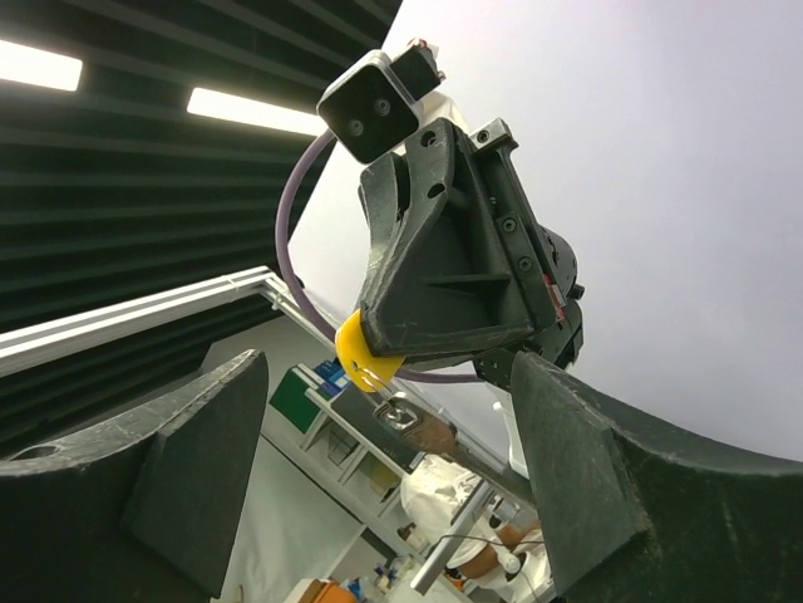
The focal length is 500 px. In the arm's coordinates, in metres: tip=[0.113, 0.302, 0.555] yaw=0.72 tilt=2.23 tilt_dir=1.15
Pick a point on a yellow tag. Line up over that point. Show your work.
Yellow tag: pixel (366, 369)
Where the gripper would land: (389, 361)
Offset right in the picture: about -0.007 m
Offset up in the picture: about -0.006 m
Picture right, in the arm's axes = (cos(yaw), sin(yaw)) = (cos(0.72), sin(0.72)) = (0.752, 0.659)
Picture up, in the arm's axes = (-sin(yaw), cos(yaw)) = (-0.659, 0.752)
Move = offset right * picture right + offset up * picture up = -0.007 * (0.752, 0.659) + (-0.006) * (-0.659, 0.752) = (-0.001, -0.009) m
Goal = tip + move = (0.113, 0.302) + (-0.001, -0.009) = (0.112, 0.293) m
Distance to move = sqrt((-0.001)^2 + (-0.009)^2) = 0.009 m
Already lined up (within 0.02 m)? 0.009 < 0.02, so yes
